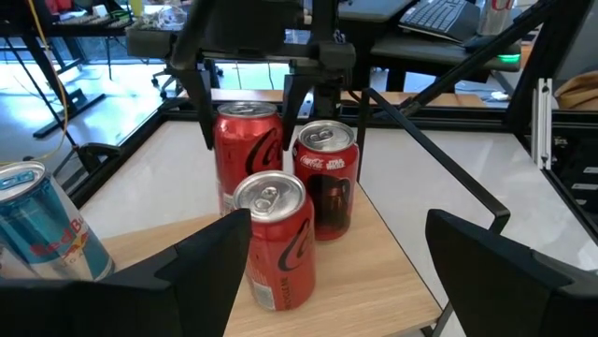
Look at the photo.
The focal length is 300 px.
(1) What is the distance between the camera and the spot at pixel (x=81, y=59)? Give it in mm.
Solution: That's 3437 millimeters.
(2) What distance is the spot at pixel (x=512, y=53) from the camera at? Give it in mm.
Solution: Somewhere near 713 millimeters.
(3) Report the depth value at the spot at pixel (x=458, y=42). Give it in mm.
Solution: 818 millimeters from the camera.
